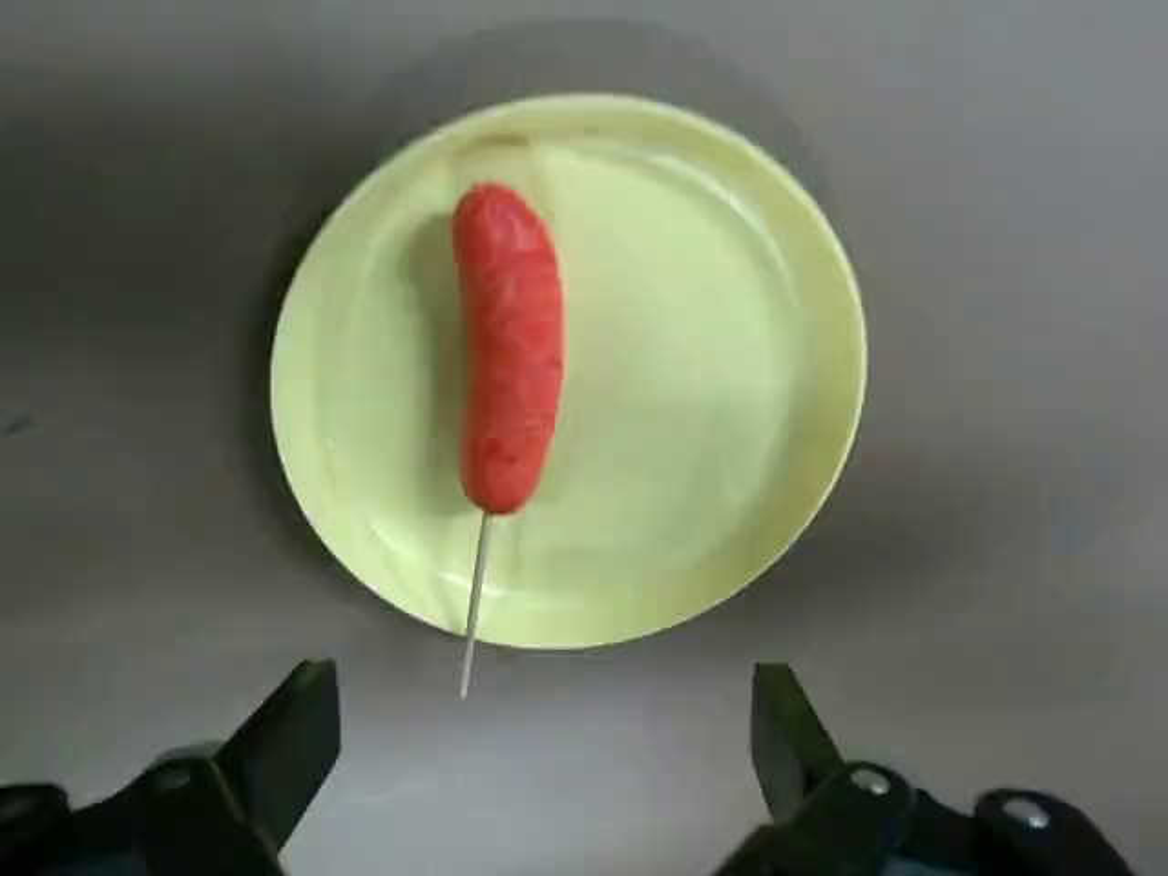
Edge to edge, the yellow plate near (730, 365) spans 17.9 cm.
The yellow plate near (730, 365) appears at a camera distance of 23.6 cm.
